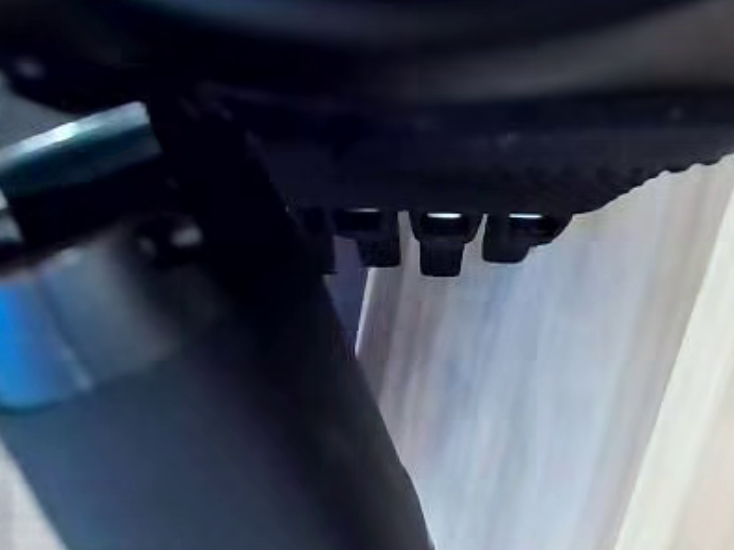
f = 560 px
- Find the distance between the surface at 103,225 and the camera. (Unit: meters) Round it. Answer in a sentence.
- The surface at 103,225 is at a depth of 0.05 m.
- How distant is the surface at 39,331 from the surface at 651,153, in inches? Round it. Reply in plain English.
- Straight-line distance, the surface at 651,153 to the surface at 39,331: 3 in.
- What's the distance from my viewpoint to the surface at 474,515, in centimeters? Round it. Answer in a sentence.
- Relative to the camera, the surface at 474,515 sits at a depth of 18 cm.
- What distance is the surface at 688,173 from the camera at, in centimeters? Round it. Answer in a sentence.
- The surface at 688,173 is at a depth of 16 cm.
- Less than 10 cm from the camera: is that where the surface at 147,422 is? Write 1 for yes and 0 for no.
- 1
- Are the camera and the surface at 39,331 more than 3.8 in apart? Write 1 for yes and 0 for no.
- 0
